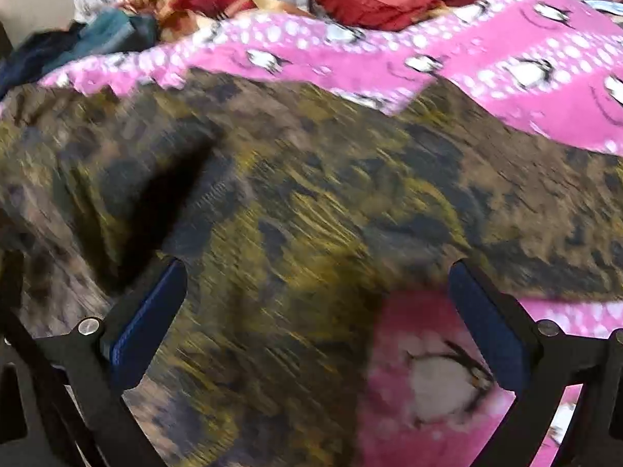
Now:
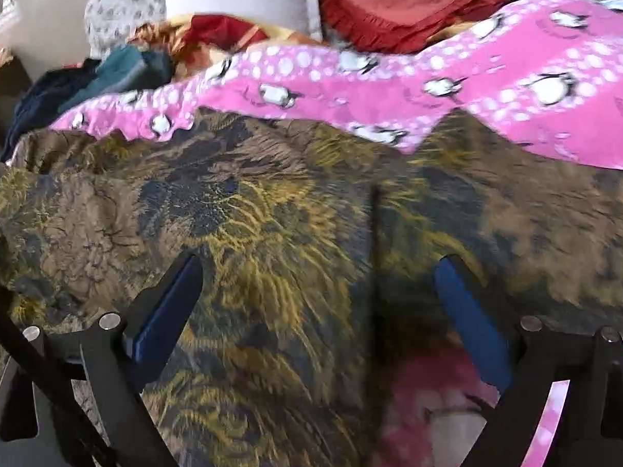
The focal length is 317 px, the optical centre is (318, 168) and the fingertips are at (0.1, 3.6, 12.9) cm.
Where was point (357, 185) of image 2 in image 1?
[344, 135]
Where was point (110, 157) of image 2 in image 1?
[99, 111]
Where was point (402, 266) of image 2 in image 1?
[385, 208]
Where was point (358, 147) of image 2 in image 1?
[344, 106]
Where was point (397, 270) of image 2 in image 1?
[380, 211]
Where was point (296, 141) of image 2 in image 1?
[284, 98]
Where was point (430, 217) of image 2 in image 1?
[413, 166]
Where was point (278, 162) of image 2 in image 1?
[267, 114]
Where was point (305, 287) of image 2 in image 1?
[294, 221]
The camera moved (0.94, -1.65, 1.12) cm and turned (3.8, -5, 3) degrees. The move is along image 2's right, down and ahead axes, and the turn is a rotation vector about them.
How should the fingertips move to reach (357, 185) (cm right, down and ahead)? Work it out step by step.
Same point in image 1: (344, 135)
Lens distortion: small
Corrected for the turn = (344, 135) rotated by (-3.8, 5, -3) degrees = (371, 154)
Shift in y = 154 - 185 = -31 px
Pixels from centre = 154 - 168 = -14 px
Depth = (focal length · move down - pixels from centre · move ahead) / shift = (317 · (-1.65) - (-14) · 1.12) / (-31) = (-523.05 - (-15.68)) / (-31) = -507.37 / (-31) = 16.4 cm
Right of the camera = (x - centre x) · depth / focal length = (357 - 318) · 16.4 / 317 = 2.0 cm
Down from the camera = (y - centre y) · depth / focal length = (185 - 168) · 16.4 / 317 = 0.9 cm
Offset = (right, down, depth) - fingertips = (2.0, 0.9, 16.4) - (0.1, 3.6, 12.9) = (1.9, -2.7, 3.5) cm
Between the fingers? no
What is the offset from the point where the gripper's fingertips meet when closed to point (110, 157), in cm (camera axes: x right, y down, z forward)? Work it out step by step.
Same point in image 1: (99, 111)
Lens distortion: too large to triangulate
Depth ≈ 25.3 cm
Right of the camera ≈ -19.7 cm
Down from the camera ≈ -1.0 cm
Offset = (right, down, depth) - fingertips = (-19.7, -1.0, 25.3) - (0.1, 3.6, 12.9) = (-19.8, -4.6, 12.4) cm
Between the fingers? no
